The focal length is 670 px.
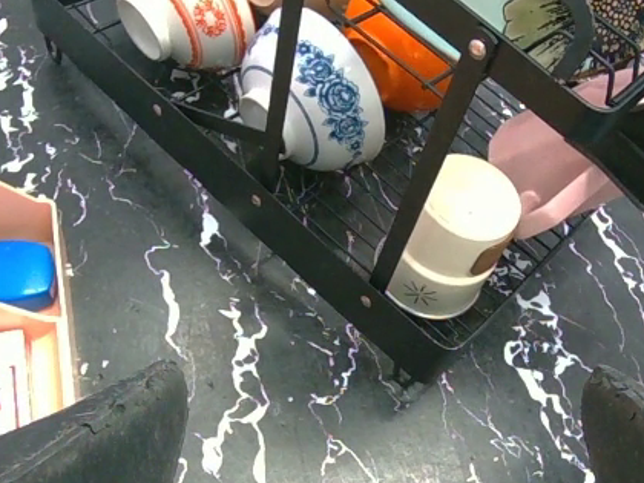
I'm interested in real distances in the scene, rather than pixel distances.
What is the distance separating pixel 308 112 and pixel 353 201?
4.02 inches

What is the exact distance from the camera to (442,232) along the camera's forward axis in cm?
37.2

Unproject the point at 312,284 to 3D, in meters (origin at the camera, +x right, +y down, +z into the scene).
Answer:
(-0.005, 0.028, 0.436)

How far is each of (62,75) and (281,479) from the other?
0.35 meters

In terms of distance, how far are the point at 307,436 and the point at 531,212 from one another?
19.5cm

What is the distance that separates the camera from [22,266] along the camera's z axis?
0.41 m

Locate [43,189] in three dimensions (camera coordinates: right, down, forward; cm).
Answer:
(-18.6, -3.4, 47.2)

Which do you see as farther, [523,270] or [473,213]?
[523,270]

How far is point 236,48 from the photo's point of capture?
1.641 ft

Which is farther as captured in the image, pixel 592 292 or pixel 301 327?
pixel 592 292

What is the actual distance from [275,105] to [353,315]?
0.14 m

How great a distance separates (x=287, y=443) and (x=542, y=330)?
206 millimetres

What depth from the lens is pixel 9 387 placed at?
1.140 feet

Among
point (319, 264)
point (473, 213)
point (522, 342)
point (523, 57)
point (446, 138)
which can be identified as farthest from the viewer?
point (522, 342)

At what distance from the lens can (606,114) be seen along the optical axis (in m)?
0.24

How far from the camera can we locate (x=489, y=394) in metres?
0.43

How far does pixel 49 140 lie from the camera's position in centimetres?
49.8

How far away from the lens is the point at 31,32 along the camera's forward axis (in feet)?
1.82

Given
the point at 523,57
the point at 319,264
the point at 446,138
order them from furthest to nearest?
1. the point at 319,264
2. the point at 446,138
3. the point at 523,57

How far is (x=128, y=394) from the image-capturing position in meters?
0.12

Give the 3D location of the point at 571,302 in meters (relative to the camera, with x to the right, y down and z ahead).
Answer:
(0.191, 0.047, 0.489)

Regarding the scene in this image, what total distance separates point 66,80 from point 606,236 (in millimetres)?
445
